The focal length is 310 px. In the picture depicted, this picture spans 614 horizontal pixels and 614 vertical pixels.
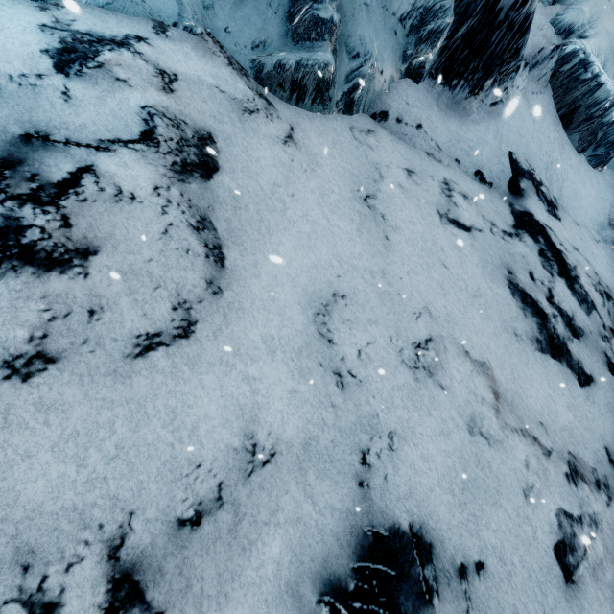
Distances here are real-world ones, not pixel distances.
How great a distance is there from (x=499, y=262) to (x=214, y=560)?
728 cm

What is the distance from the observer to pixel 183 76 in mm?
4480

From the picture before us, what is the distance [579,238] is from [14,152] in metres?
14.1

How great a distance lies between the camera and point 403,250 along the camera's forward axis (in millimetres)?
5473

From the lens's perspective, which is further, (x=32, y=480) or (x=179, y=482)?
(x=179, y=482)

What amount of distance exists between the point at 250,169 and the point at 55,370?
3485 millimetres

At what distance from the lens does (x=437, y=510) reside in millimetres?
3482

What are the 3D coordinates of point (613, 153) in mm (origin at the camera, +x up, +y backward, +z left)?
(5721, -11406, -11388)

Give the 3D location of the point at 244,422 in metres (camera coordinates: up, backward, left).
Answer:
(-1.14, -3.02, 0.62)

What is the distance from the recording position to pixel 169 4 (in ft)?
16.1

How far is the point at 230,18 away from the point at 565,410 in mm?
9369

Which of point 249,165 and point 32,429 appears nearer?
point 32,429

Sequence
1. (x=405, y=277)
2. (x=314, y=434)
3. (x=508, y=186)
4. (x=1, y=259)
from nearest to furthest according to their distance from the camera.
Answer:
(x=1, y=259) → (x=314, y=434) → (x=405, y=277) → (x=508, y=186)

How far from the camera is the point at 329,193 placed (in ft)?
17.3

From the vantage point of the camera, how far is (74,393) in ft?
7.94

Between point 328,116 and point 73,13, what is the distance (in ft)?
13.9

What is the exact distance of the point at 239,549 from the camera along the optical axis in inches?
104

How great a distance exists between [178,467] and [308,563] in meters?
1.49

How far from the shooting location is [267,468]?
9.78 feet

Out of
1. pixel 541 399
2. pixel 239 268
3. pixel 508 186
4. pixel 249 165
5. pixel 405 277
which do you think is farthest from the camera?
pixel 508 186

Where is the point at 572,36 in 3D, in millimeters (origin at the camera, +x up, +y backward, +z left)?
(9422, -10711, -9255)

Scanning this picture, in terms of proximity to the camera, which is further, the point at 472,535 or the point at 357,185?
the point at 357,185

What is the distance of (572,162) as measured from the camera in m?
11.2
